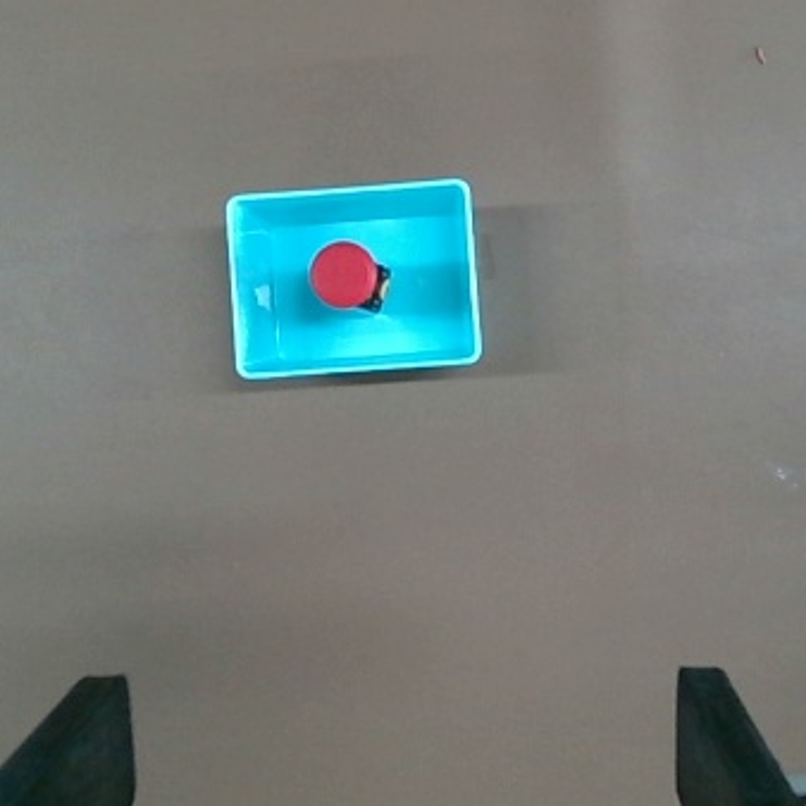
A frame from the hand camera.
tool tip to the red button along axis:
38.5cm
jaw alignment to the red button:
left: 6.1cm, up: 6.9cm
